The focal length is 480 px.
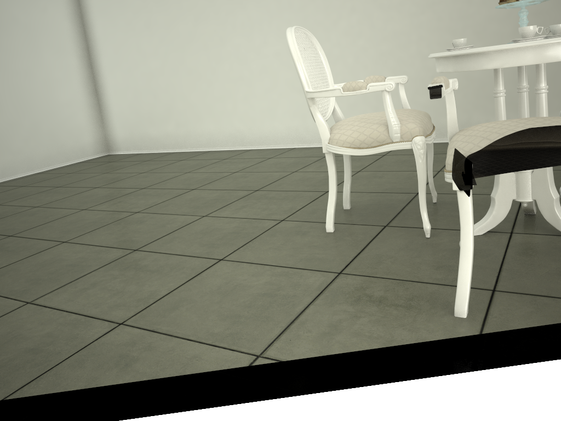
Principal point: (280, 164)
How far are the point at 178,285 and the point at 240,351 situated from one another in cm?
64

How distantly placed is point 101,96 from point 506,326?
645 cm

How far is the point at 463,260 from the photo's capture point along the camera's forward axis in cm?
152

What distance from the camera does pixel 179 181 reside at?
4.35 meters

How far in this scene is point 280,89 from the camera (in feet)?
17.6

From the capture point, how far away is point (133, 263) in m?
2.41

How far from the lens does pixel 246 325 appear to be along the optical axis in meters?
1.66

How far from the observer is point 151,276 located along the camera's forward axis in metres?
2.22

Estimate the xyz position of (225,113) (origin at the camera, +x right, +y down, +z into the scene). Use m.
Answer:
(-0.65, -0.62, 5.80)

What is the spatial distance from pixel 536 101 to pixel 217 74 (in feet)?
13.8

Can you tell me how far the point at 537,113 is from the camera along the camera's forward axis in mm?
2033

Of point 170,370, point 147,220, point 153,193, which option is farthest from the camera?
point 153,193

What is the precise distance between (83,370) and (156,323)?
31 cm

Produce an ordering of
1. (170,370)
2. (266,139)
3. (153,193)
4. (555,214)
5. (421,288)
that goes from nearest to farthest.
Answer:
(170,370) → (421,288) → (555,214) → (153,193) → (266,139)

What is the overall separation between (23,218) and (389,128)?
293 cm

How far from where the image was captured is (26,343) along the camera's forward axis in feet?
5.71

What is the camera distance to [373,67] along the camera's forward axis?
4.76 metres

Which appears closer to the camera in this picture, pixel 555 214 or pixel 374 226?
pixel 555 214

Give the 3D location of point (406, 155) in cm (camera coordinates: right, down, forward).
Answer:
(109, -8, 418)

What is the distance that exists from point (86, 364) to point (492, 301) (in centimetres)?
134

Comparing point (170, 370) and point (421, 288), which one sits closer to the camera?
point (170, 370)

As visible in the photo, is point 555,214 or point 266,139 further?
point 266,139

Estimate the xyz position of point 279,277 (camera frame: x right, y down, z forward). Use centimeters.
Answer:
(-1, 47, 203)
